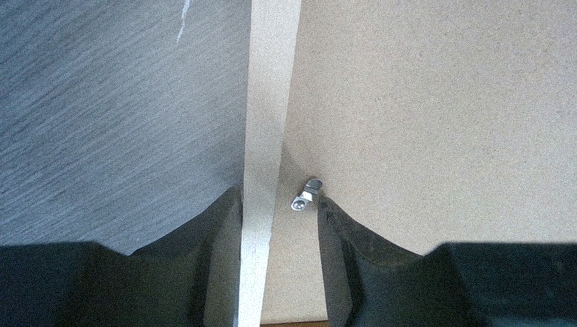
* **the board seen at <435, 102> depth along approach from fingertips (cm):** 2
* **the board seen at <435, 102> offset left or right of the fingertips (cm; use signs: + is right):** +7
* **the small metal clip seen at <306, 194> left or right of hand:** right
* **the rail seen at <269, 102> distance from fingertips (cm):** 5
